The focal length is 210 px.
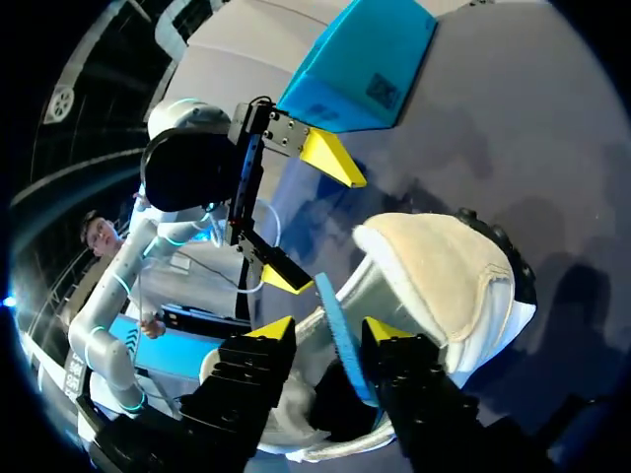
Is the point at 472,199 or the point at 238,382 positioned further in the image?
the point at 472,199

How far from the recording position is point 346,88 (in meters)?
0.204

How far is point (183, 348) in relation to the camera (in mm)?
1796

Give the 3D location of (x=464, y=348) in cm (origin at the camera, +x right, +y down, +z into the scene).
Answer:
(4.8, 3.8, 5.5)

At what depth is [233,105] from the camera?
1264mm

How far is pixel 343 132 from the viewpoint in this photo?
384mm

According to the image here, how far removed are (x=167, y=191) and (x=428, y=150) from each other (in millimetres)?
250

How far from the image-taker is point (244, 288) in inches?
35.78

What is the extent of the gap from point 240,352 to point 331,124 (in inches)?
15.85

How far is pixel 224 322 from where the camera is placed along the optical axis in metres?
2.411

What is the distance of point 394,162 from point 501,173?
0.456 ft

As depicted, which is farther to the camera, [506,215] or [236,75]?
[236,75]

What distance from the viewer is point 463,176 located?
15.0 cm

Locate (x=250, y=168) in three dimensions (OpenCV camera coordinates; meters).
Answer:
(-0.066, -0.062, 0.158)

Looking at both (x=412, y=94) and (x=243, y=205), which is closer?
(x=243, y=205)

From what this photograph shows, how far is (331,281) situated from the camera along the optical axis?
296 mm

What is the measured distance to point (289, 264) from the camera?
16.8 cm

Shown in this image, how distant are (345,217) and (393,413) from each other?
0.896 feet

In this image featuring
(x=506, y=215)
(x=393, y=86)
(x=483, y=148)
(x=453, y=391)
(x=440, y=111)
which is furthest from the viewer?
(x=393, y=86)

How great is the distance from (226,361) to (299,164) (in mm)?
605

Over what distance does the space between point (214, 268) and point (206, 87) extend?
4.716ft

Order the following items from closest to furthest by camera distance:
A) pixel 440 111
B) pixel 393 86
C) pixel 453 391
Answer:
pixel 453 391, pixel 440 111, pixel 393 86

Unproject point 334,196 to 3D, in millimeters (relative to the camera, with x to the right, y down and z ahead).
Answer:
(9, -78, 350)
